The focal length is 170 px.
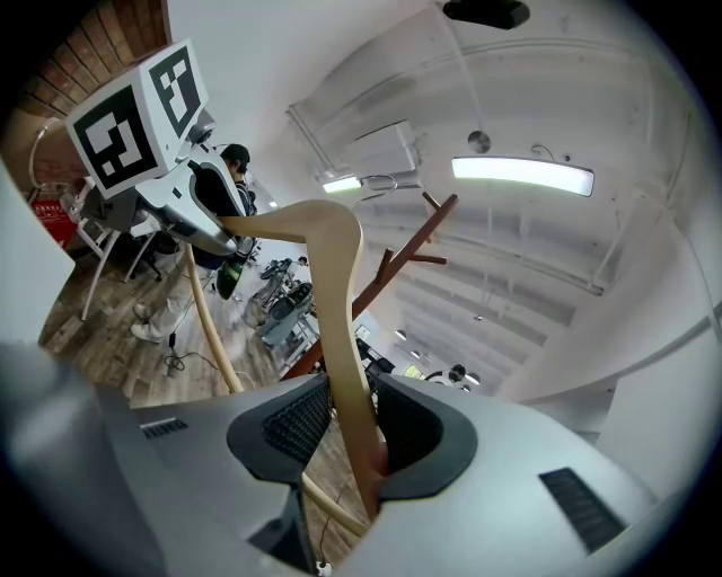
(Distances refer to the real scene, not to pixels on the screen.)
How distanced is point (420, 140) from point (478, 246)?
5.640 feet

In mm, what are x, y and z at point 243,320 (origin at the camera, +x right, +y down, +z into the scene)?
(-1898, 531, 2434)

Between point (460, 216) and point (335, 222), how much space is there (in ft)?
9.157

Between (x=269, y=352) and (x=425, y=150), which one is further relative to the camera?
(x=269, y=352)

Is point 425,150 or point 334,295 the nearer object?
point 334,295

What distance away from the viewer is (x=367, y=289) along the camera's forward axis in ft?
1.216

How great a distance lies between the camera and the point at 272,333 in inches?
97.79

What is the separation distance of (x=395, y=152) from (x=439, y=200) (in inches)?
46.71

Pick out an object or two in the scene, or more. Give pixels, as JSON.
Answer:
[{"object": "hanger", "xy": [337, 292]}]

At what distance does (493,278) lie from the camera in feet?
8.873

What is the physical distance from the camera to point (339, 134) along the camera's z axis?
213.4 centimetres

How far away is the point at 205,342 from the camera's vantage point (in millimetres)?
1353

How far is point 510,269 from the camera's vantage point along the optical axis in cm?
226.0

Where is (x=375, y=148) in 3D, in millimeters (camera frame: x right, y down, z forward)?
(162, -1491, 1511)

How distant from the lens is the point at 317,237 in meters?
0.114

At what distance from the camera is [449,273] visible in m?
3.565

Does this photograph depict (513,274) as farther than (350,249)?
Yes

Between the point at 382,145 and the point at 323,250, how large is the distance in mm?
1963
